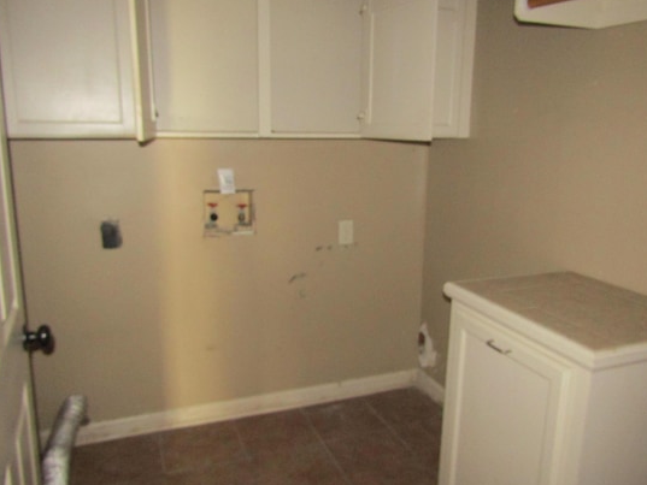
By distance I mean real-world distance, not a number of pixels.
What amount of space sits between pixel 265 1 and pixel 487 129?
109 centimetres

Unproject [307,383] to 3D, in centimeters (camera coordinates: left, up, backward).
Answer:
(8, -74, -277)

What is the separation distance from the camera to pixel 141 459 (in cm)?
235

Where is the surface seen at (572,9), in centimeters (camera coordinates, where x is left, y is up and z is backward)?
(-79, 74, -166)

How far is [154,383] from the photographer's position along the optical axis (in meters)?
2.51

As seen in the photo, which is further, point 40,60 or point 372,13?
point 372,13

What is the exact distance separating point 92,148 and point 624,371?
6.78ft

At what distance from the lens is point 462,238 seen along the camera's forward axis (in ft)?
8.29

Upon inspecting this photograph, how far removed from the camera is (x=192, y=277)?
247cm

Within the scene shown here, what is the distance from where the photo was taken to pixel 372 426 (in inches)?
102

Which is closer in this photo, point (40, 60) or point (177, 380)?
point (40, 60)

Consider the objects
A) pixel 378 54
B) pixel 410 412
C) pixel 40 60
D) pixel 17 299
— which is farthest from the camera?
pixel 410 412

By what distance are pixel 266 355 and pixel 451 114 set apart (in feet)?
4.77

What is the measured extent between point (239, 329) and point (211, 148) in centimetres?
87

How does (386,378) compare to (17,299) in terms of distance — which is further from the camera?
(386,378)

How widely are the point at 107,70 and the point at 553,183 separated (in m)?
1.68

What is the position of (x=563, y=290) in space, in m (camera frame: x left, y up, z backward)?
(-0.78, -0.16, -1.70)

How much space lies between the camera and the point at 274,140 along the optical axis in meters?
2.47

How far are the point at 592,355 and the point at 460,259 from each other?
132 cm

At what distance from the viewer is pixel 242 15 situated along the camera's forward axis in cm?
223

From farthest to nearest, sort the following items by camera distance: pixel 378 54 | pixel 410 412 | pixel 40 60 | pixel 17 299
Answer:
pixel 410 412, pixel 378 54, pixel 40 60, pixel 17 299

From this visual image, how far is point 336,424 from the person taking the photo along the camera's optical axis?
2.62m

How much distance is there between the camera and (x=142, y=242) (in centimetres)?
237
